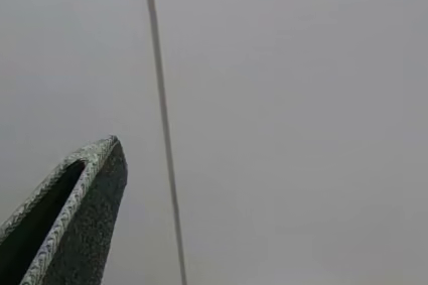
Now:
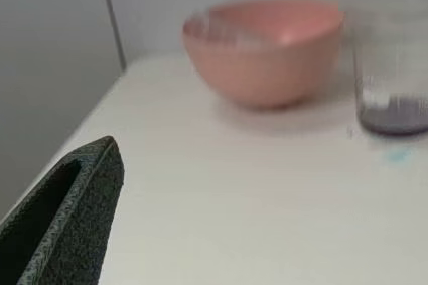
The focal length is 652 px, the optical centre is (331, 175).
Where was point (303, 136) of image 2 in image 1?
out of view
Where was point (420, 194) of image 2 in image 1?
out of view
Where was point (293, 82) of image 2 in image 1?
out of view
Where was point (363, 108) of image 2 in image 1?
out of view
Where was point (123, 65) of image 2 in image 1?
out of view
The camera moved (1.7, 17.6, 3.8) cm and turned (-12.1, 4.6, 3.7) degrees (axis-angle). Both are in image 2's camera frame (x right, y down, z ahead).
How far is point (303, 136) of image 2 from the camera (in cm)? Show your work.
Match in image 1: out of view, so can't triangulate
Estimated depth ≈ 55.1 cm
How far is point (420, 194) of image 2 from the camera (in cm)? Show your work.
Match in image 1: out of view, so can't triangulate
Estimated depth ≈ 46.0 cm
